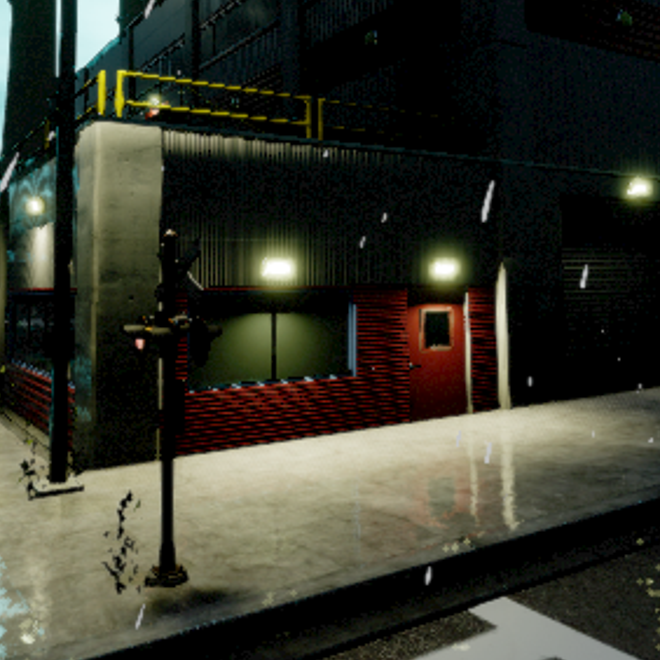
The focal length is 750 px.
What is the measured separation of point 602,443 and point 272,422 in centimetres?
515

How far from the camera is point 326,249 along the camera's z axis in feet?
42.2

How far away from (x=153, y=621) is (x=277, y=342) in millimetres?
6839

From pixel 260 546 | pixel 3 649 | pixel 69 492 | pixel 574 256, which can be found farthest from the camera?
pixel 574 256

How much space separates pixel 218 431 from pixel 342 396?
7.61ft

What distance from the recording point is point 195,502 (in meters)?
9.23

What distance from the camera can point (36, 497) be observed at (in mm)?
9428

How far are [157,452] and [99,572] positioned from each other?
418 cm

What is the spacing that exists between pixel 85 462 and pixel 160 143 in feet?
15.2

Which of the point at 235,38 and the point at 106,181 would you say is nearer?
the point at 106,181

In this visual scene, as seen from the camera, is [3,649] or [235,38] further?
[235,38]

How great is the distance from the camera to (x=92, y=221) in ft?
34.9

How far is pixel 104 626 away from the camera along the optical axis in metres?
6.07

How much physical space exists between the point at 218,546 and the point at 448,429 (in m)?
6.30

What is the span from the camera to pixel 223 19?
26086 mm

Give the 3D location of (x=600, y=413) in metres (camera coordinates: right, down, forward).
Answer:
(5.09, 1.41, 14.48)

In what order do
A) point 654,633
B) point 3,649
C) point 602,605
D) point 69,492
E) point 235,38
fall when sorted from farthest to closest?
1. point 235,38
2. point 69,492
3. point 602,605
4. point 654,633
5. point 3,649

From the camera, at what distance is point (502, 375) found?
15.1m

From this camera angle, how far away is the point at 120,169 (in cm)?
1065

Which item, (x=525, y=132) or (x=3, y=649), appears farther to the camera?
(x=525, y=132)

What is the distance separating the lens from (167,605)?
6420 millimetres

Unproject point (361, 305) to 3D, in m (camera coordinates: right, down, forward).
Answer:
(0.56, -0.55, 13.32)

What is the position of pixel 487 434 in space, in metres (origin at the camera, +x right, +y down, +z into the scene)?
(2.60, 1.57, 12.75)
